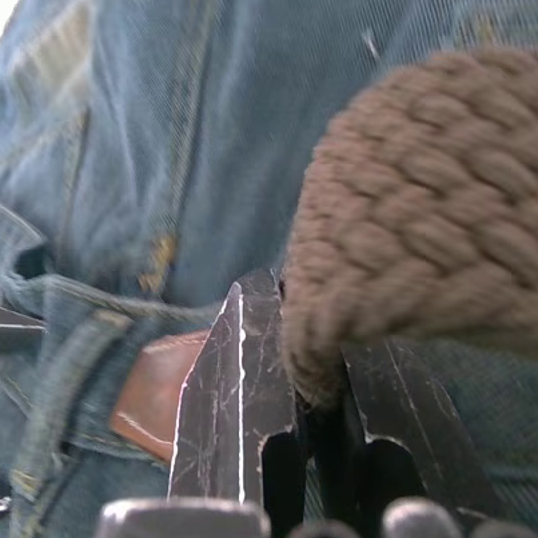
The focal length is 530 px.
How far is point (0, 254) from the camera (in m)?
0.258
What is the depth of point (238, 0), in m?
0.166
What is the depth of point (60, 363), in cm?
16.6
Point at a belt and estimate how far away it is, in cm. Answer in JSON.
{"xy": [143, 418], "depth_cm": 13.3}
